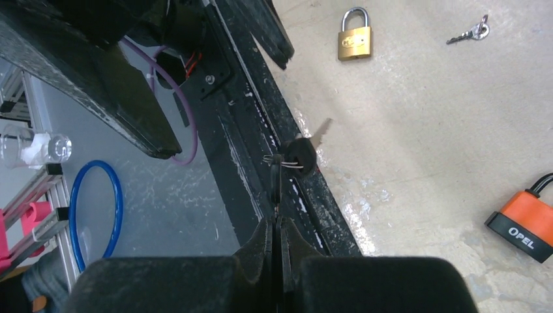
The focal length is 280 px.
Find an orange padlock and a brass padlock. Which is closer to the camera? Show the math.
Orange padlock: at (525, 218), depth ≈ 23.1 cm
Brass padlock: at (355, 39), depth ≈ 31.4 cm
Compare the depths: 23.1 < 31.4
Answer: orange padlock
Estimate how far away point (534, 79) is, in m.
0.25
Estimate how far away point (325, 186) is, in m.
0.34
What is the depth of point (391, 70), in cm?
30.5
